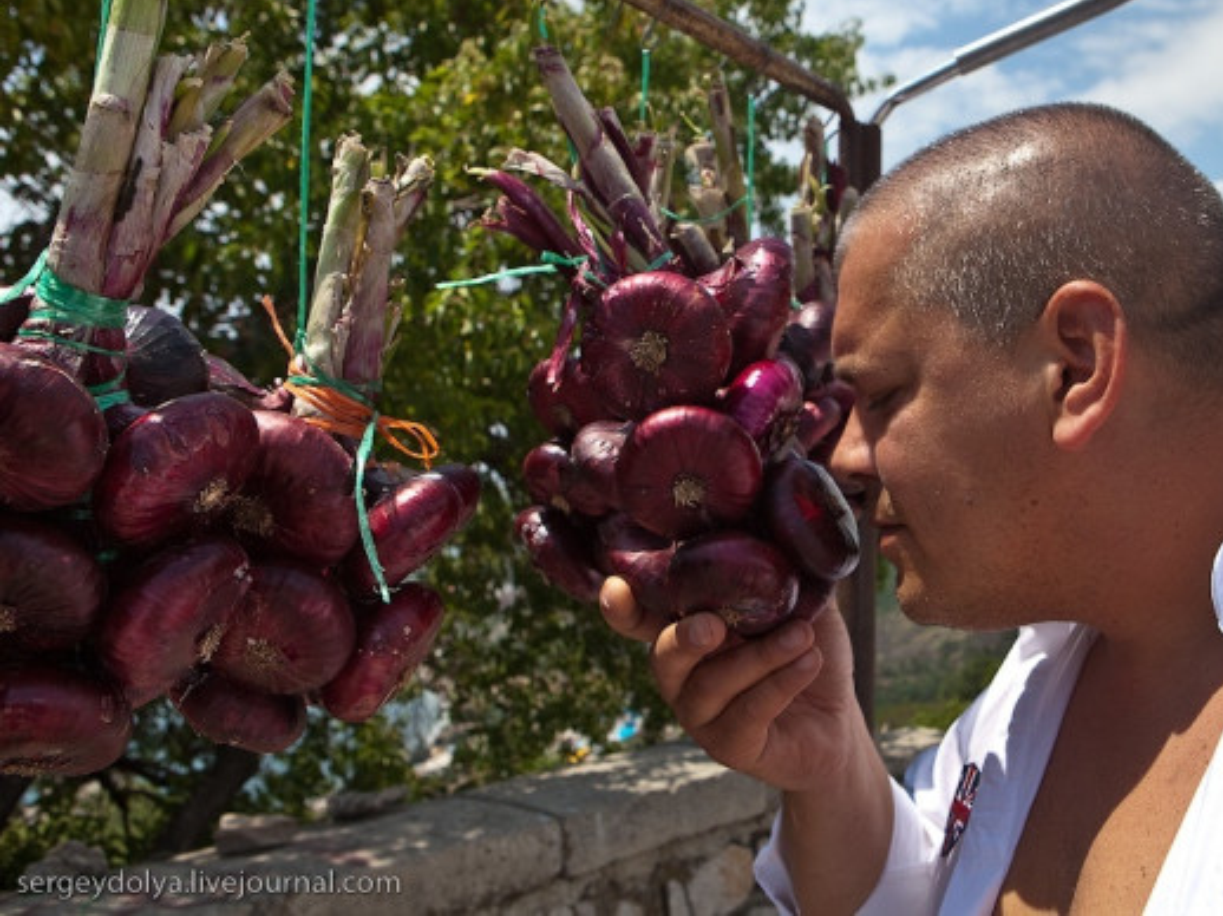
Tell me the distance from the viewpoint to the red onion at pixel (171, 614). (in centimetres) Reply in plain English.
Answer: The red onion at pixel (171, 614) has a depth from the camera of 90.0 cm.
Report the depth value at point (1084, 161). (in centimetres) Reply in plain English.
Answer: The camera sees point (1084, 161) at a depth of 104.2 cm.
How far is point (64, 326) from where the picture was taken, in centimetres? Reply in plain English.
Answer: Seen from the camera, point (64, 326) lies at a depth of 90.8 cm.
